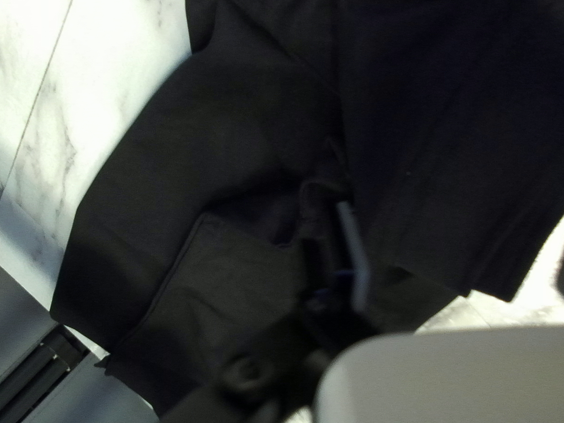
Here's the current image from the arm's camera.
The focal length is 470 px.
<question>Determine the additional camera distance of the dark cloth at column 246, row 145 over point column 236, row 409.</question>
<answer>It's 167 mm farther away.</answer>
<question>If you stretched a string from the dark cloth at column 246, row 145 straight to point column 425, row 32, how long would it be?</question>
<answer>About 117 mm apart.</answer>
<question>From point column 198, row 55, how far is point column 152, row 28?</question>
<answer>Somewhere around 53 mm.</answer>
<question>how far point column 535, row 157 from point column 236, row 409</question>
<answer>About 123 mm apart.</answer>
